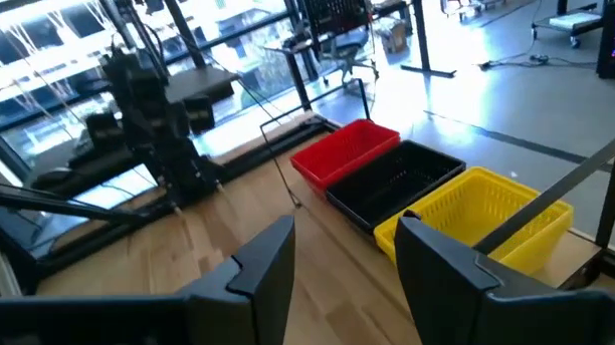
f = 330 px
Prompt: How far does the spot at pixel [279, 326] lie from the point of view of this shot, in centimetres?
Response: About 8.1 cm

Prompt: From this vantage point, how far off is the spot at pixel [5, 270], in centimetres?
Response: About 63.0 cm

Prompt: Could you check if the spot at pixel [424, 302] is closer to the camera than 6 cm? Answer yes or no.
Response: No

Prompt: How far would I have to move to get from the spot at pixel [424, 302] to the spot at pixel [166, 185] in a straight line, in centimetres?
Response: About 87.3 cm

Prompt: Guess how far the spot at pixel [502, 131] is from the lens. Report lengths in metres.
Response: About 2.135 m

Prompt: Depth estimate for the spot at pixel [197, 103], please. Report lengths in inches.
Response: About 23.0 in

